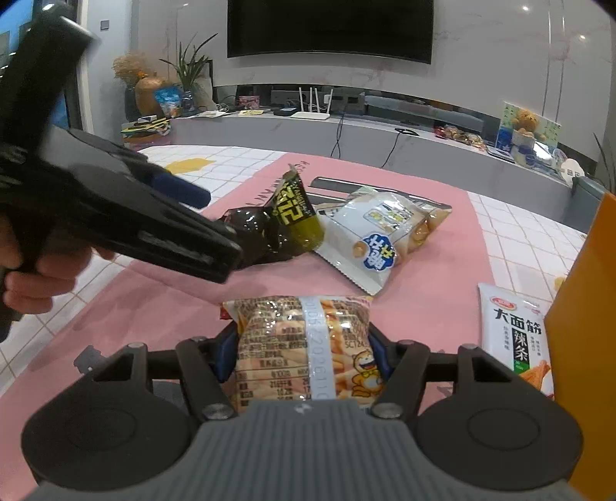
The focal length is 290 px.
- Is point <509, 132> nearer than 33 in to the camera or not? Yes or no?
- no
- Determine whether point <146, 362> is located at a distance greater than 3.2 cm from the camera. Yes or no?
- yes
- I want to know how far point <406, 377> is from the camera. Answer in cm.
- 7.1 cm
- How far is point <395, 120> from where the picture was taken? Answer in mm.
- 1422 mm
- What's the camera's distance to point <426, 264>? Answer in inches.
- 8.6 in
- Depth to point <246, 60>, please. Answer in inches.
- 57.6 in
